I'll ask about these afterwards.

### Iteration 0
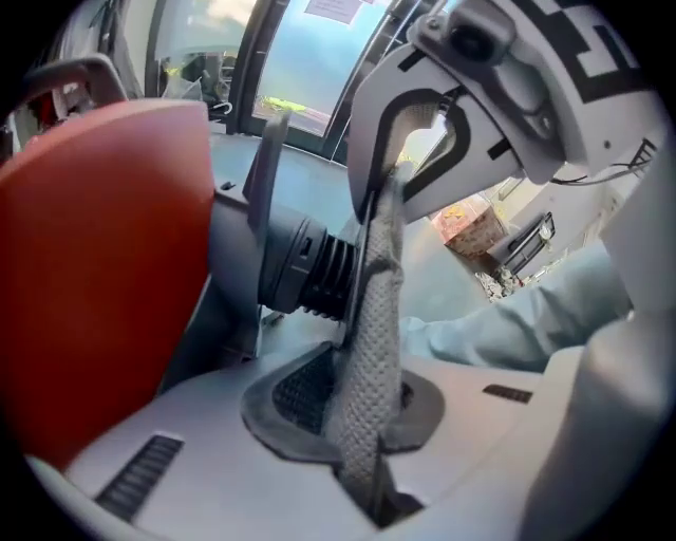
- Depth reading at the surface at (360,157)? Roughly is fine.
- approx. 10 centimeters
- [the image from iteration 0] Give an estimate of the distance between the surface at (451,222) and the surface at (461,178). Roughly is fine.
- approx. 139 centimeters

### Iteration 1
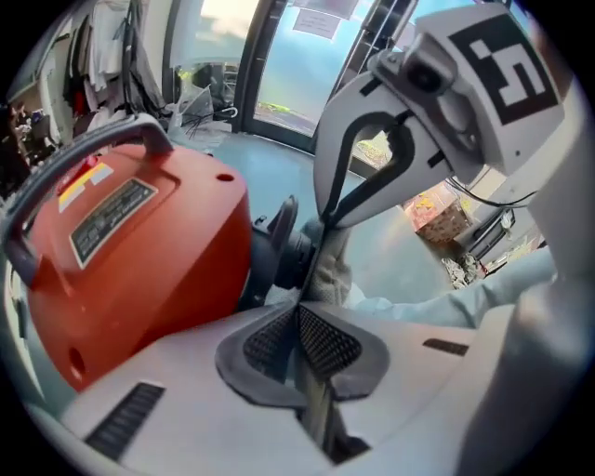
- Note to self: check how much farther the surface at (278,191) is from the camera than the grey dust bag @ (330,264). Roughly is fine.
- approx. 66 centimeters
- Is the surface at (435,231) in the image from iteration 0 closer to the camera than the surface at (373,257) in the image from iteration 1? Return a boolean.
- false
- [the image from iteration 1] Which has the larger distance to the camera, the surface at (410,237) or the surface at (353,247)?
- the surface at (410,237)
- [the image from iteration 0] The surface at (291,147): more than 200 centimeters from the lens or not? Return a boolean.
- false
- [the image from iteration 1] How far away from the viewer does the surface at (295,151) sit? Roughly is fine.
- approx. 110 centimeters
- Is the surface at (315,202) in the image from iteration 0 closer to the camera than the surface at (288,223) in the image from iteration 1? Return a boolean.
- false
